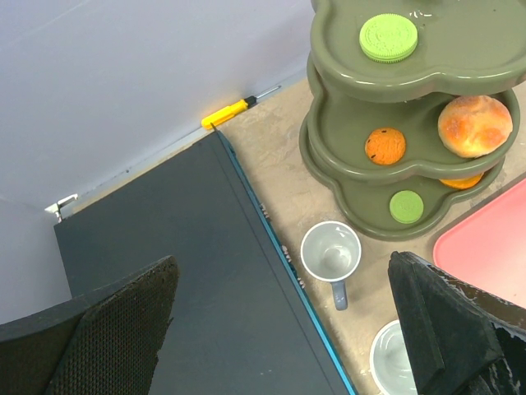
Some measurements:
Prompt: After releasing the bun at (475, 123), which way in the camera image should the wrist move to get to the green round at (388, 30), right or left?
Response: Left.

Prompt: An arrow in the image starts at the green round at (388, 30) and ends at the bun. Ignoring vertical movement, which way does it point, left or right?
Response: Right.

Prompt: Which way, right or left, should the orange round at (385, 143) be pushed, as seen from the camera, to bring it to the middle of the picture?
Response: Left.

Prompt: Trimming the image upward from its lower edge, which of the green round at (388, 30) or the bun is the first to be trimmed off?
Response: The bun.

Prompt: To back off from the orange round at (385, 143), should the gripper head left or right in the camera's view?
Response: Left.

